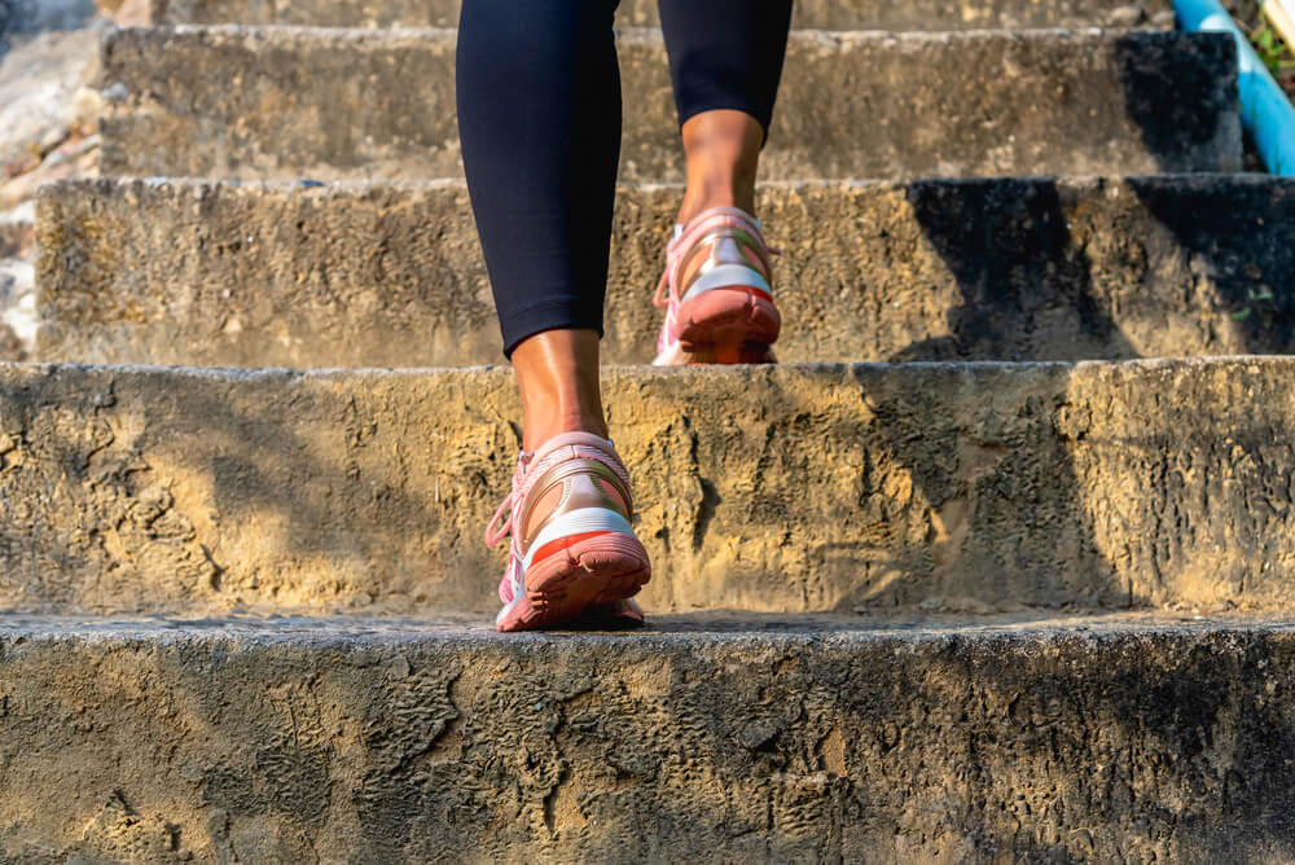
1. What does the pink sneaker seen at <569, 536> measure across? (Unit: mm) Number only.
89
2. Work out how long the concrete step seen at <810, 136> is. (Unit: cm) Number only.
107.5
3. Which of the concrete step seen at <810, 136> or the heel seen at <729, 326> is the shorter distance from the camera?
heel
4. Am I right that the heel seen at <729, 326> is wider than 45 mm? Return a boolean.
true
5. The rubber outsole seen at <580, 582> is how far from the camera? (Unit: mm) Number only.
1033
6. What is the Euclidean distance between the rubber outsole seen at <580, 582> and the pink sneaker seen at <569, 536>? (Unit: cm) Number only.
2.6
